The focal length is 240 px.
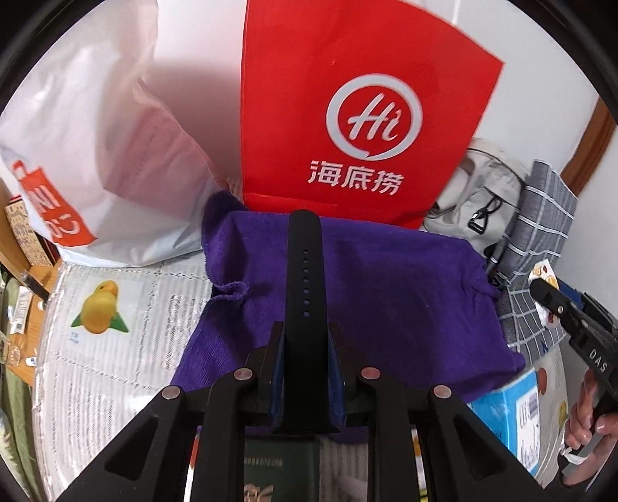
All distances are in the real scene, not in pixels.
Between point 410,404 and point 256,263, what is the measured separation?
0.685 ft

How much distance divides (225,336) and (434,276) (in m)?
0.258

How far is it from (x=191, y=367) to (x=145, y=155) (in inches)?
6.37

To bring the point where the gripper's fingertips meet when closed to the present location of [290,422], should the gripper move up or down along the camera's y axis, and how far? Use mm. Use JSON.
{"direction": "down", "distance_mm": 32}

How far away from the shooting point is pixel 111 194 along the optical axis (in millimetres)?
116

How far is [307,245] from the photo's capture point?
0.133 m

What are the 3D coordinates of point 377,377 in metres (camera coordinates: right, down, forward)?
(0.025, 0.037, 0.072)

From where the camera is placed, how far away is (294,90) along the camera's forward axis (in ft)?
0.480

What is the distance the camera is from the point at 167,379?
0.173 m

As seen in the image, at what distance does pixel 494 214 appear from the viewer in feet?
0.832

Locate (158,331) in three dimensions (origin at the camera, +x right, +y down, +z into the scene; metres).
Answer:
(-0.142, 0.062, 0.194)

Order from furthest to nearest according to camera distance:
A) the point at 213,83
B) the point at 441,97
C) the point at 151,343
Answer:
the point at 213,83
the point at 151,343
the point at 441,97

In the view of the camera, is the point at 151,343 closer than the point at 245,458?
No

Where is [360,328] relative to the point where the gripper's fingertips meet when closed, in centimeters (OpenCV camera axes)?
(5.6, 2.6, 9.8)

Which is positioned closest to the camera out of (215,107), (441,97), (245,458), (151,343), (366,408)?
(366,408)

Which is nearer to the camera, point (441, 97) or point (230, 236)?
point (441, 97)

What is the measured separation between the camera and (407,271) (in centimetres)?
27.7

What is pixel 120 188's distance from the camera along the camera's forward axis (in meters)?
0.120

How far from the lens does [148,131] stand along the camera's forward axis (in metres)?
0.125

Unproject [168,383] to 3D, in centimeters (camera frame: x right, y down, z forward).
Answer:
(-12.4, 10.4, 17.1)

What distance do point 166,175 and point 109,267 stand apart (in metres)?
0.145

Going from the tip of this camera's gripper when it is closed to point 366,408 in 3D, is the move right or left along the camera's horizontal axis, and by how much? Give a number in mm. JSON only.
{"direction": "right", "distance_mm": 20}

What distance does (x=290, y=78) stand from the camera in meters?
0.136

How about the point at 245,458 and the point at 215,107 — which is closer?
the point at 245,458

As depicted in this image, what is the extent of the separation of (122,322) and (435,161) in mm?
361

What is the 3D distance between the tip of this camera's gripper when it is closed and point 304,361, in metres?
0.030

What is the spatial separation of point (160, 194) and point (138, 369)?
161 mm
